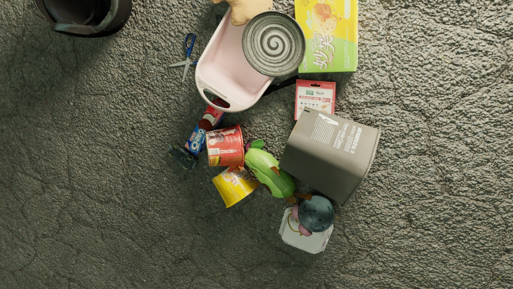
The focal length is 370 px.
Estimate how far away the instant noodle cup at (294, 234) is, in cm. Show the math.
Opposite edges: (281, 222), (328, 242)
True span: about 17.5 cm
Span in the image = sqrt((328 - 281)^2 + (242 - 222)^2) = 51 px
Depth = focal length * true span / span in the image = 370 * 17.5 / 51 = 127.0 cm
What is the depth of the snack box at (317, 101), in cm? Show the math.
Opposite edges: (295, 99), (335, 99)
True span: about 11.7 cm
Span in the image = 335 - 295 = 40 px
Depth = focal length * true span / span in the image = 370 * 11.7 / 40 = 108.2 cm
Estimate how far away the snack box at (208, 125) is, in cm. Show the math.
Opposite edges: (223, 100), (191, 153)
True span: about 20.5 cm
Span in the image = sqrt((223 - 191)^2 + (153 - 100)^2) = 62 px
Depth = focal length * true span / span in the image = 370 * 20.5 / 62 = 122.3 cm
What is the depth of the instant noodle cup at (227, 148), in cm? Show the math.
Opposite edges: (237, 124), (237, 166)
True span: about 13.3 cm
Span in the image = 166 - 124 = 42 px
Depth = focal length * true span / span in the image = 370 * 13.3 / 42 = 117.2 cm
